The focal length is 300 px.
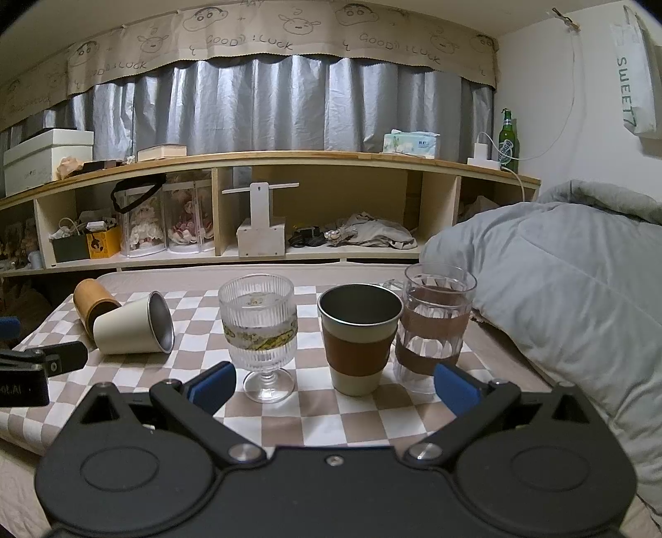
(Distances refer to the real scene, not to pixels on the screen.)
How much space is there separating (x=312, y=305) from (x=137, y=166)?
64.5cm

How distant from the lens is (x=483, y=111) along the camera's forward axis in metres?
1.038

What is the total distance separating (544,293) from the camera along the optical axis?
440 mm

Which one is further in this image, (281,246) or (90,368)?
(281,246)

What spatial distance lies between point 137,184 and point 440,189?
3.137ft

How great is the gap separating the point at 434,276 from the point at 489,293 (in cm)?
30.9

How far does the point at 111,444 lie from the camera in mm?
46

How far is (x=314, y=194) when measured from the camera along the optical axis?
3.317 ft

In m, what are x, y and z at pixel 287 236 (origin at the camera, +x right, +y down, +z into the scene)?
(-0.159, -0.160, 0.973)

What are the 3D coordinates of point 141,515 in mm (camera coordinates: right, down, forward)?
(-32, 37, 32)

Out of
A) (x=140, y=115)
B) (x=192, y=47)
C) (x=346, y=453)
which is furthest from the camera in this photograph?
(x=140, y=115)

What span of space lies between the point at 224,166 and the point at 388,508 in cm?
82.3

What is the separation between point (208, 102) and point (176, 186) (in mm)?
385

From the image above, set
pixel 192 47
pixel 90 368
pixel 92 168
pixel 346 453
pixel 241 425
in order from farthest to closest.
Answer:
pixel 192 47
pixel 92 168
pixel 90 368
pixel 241 425
pixel 346 453

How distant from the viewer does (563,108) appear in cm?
66.5

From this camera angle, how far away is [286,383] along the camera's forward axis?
331 millimetres

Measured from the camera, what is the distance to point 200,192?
0.799 meters

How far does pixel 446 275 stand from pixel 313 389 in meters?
0.192

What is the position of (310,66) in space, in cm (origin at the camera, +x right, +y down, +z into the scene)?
(-9.4, -78.3, 89.3)

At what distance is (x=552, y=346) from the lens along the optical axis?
404mm

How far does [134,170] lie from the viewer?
0.671 meters

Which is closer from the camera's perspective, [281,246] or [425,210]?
[281,246]

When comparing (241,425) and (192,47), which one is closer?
(241,425)
